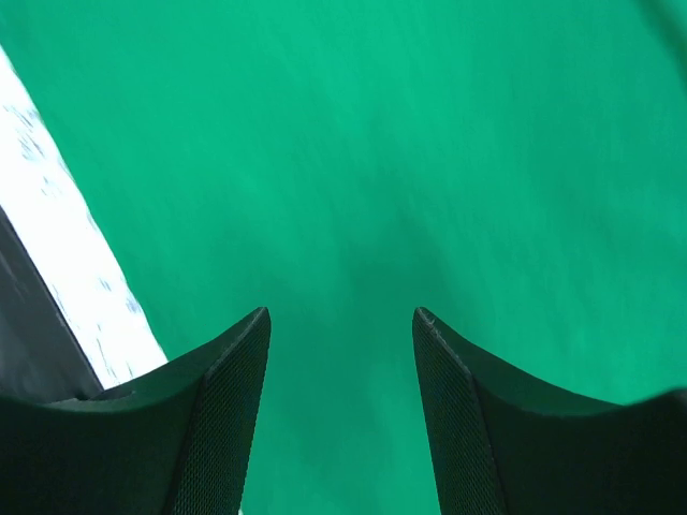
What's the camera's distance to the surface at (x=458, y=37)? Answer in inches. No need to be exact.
8 in
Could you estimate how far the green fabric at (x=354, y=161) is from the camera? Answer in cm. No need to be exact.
21 cm
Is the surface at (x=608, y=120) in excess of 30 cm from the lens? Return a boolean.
false
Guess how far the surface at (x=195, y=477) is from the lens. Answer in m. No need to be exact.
0.08 m
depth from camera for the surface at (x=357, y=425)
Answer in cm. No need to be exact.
23 cm
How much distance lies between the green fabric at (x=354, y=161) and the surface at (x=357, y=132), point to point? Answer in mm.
14 mm
